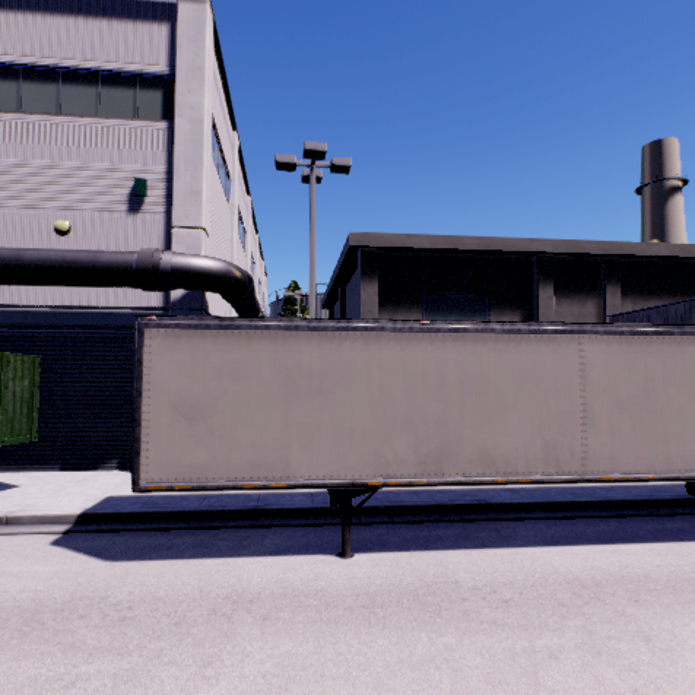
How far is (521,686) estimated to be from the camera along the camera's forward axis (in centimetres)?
456

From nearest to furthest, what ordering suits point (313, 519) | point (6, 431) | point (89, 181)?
point (313, 519) → point (6, 431) → point (89, 181)

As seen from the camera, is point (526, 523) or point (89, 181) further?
point (89, 181)

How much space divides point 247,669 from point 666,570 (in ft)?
22.0

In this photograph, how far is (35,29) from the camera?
14402 mm

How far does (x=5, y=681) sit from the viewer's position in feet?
14.8

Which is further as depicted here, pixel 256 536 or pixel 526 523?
pixel 526 523

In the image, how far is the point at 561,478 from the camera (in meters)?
8.25

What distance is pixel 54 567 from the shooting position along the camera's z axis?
24.1 feet

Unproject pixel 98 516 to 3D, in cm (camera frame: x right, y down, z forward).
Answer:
(-513, 348, 943)

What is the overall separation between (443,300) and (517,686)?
22.9 m

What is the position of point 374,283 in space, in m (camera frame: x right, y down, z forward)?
(1.42, -3.38, 25.26)

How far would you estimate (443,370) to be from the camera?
26.7 ft

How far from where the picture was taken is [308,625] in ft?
18.6

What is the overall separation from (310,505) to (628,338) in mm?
7093

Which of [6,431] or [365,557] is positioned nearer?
[365,557]

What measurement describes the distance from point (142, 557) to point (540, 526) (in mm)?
7748

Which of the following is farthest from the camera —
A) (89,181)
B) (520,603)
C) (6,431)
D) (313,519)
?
(89,181)

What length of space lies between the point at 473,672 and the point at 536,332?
5508 millimetres

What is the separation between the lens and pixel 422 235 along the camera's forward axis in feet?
82.9

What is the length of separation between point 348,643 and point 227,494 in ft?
21.6

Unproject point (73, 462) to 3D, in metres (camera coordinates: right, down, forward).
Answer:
(-8.29, 3.48, 13.87)

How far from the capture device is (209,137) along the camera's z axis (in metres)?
15.2
